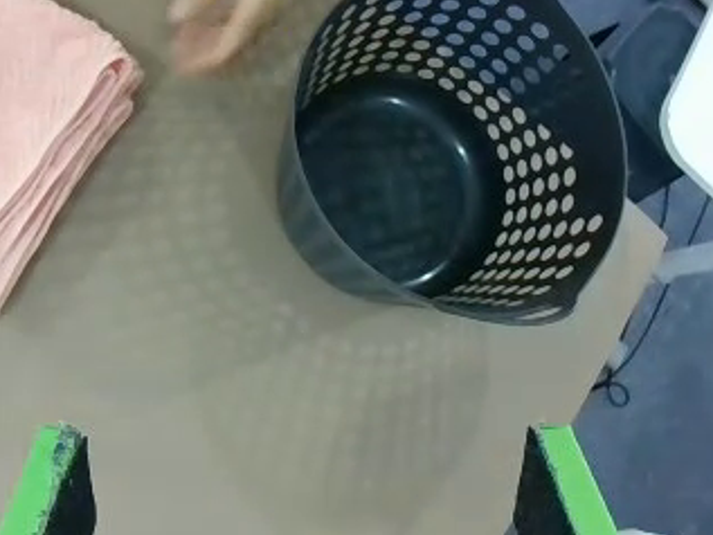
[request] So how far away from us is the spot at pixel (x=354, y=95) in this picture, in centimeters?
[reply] ~71.3cm
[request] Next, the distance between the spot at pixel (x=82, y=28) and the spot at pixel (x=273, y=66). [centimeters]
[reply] ~17.8cm
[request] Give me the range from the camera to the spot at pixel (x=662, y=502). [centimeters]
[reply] ~176.9cm
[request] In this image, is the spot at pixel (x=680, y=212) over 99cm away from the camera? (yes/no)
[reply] yes
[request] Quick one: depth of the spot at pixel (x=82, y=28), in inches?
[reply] ~23.3in
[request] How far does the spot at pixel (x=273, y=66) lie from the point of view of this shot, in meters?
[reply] ~0.701m
